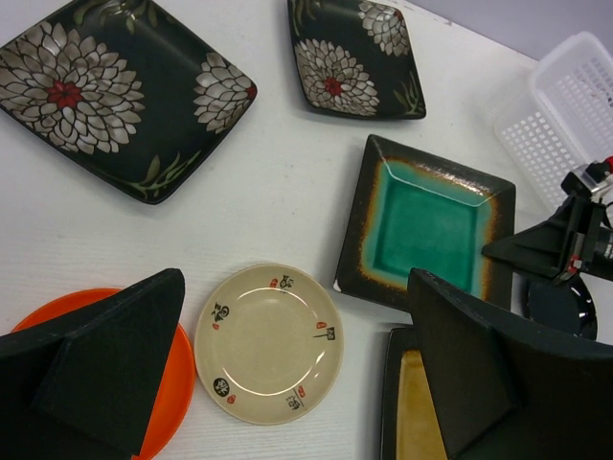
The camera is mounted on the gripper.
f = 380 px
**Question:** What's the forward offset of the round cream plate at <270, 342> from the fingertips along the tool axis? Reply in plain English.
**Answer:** 7.1 cm along the approach axis.

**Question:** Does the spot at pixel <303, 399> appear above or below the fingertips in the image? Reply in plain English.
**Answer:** In the image, the spot at pixel <303, 399> is below the fingertips.

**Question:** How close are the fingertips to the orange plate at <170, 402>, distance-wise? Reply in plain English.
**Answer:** It measures 24.1 cm.

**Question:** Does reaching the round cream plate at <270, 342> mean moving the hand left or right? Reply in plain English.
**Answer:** Looks like left.

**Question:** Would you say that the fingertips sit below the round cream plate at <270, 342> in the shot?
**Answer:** No.

